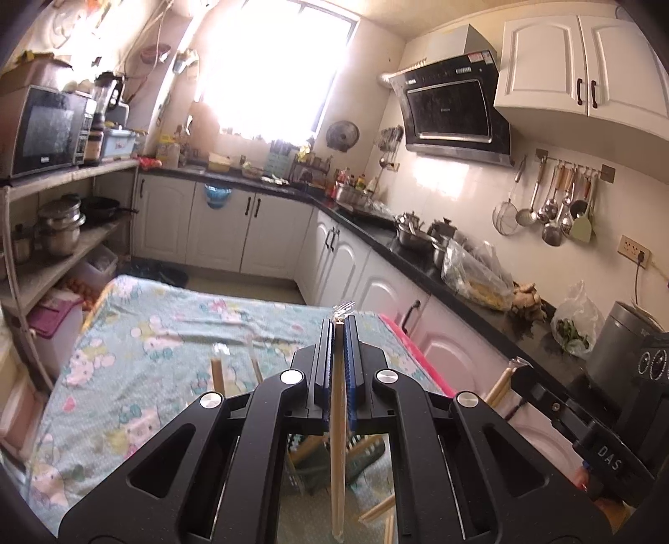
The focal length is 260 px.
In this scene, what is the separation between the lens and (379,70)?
1.94 meters

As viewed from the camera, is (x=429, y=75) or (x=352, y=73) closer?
(x=429, y=75)

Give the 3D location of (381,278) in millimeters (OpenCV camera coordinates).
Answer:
(183, 43, 979)

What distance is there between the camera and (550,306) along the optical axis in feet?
2.48

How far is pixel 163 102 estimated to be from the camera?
135.9 cm

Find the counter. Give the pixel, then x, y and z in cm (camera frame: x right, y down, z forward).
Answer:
[138,364], at (-33.2, 16.6, 32.2)

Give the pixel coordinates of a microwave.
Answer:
[46, 130]

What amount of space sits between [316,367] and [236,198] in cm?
164.4

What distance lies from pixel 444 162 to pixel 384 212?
1.788ft

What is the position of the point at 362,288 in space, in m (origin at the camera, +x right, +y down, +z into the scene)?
(0.122, 0.088, 1.088)

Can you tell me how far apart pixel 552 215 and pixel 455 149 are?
2.238 feet

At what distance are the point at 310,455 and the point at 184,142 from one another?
208.2 centimetres

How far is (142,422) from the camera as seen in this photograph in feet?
0.77

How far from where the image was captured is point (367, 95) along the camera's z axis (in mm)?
2023

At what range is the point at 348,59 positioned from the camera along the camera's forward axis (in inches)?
72.45

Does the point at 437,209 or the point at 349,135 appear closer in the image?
the point at 437,209

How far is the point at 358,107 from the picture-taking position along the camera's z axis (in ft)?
6.72

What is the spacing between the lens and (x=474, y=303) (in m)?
0.62

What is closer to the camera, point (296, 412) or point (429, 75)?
point (296, 412)
